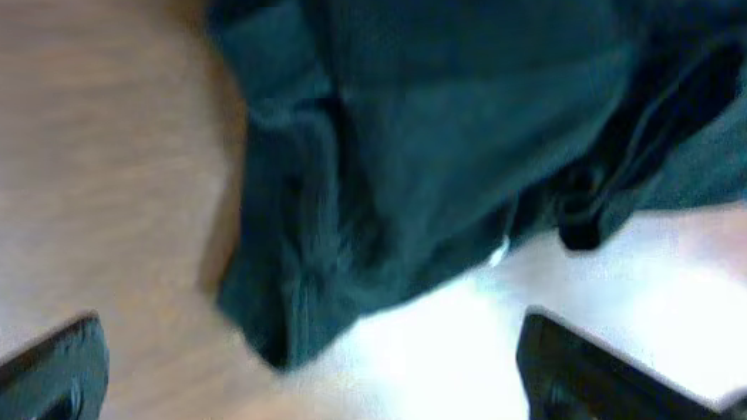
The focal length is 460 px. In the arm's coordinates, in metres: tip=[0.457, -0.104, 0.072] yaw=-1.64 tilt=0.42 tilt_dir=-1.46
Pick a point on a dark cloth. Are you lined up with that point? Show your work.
Dark cloth: pixel (502, 96)
Going straight down, the gripper lands at: (223, 191)
Error right in the picture ~ 0.077 m
Error up in the picture ~ 0.036 m
Picture right, in the arm's axes = (cos(yaw), sin(yaw)) = (cos(-1.64), sin(-1.64)) = (-0.069, -0.998)
Picture up, in the arm's axes = (-sin(yaw), cos(yaw)) = (0.998, -0.069)
Move = error right * picture right + error up * picture up = 0.077 * (-0.069, -0.998) + 0.036 * (0.998, -0.069) = (0.031, -0.079) m
New position = tip + move = (0.457, -0.104) + (0.031, -0.079) = (0.488, -0.183) m
Distance to move = sqrt(0.031**2 + (-0.079)**2) = 0.085 m
Lined up (within 0.02 m)? 0.085 >= 0.02, so no
